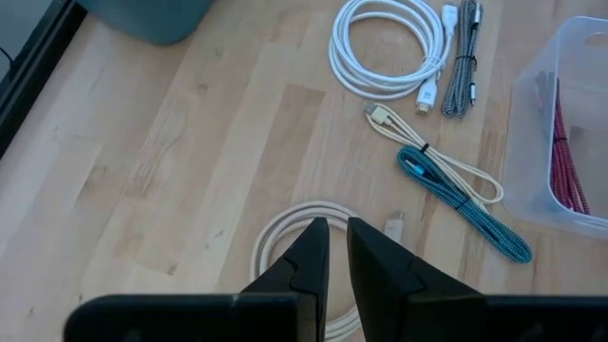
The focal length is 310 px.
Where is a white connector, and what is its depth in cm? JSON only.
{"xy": [427, 91], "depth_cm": 35.6}
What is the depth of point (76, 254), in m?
0.330
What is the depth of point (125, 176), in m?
0.352
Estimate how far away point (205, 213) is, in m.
0.337
